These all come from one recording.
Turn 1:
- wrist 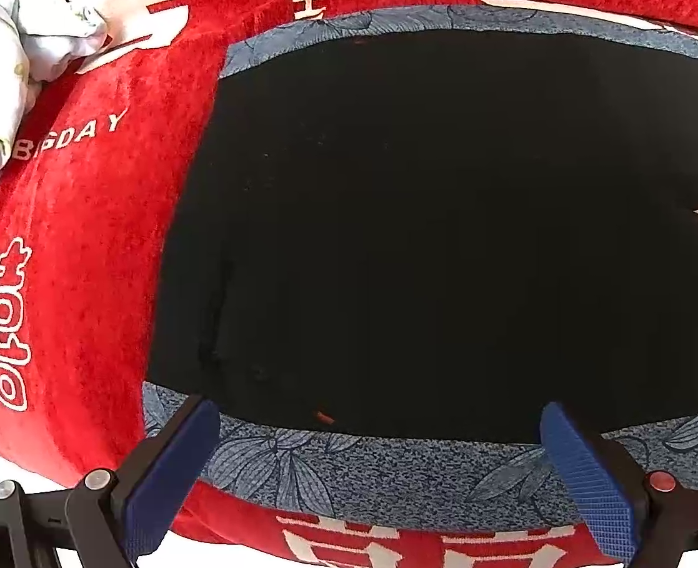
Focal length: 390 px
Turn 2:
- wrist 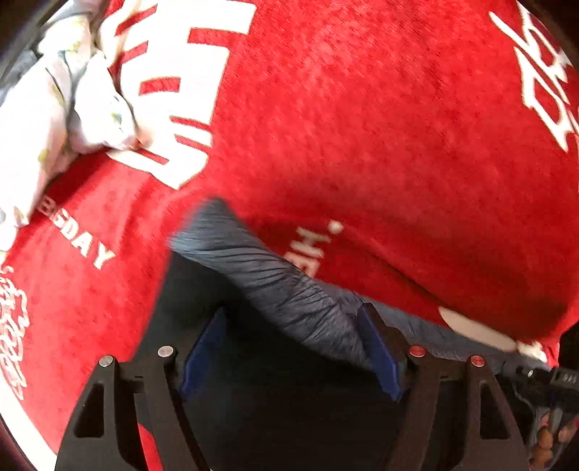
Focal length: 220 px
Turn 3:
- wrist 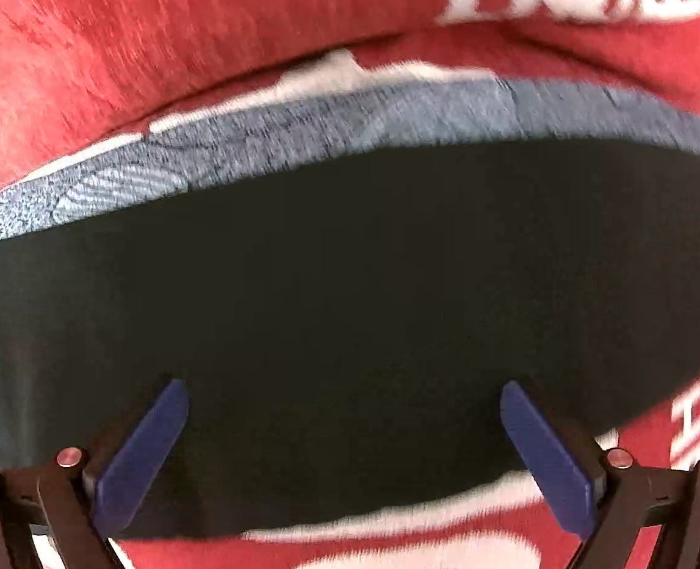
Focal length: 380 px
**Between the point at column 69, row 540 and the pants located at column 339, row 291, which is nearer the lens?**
the point at column 69, row 540

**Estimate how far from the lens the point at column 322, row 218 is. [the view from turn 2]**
8.5 inches

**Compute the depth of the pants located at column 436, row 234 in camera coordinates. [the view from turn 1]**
8.1 inches

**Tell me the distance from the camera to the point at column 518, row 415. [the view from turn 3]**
3.9 inches

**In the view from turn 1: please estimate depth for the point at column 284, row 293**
8.6 inches

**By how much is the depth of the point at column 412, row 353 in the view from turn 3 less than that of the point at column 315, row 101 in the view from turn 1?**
4.9 inches

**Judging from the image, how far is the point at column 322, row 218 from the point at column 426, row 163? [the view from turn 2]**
4.4 inches

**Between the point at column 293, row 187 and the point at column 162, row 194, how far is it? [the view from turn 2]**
6.3 inches

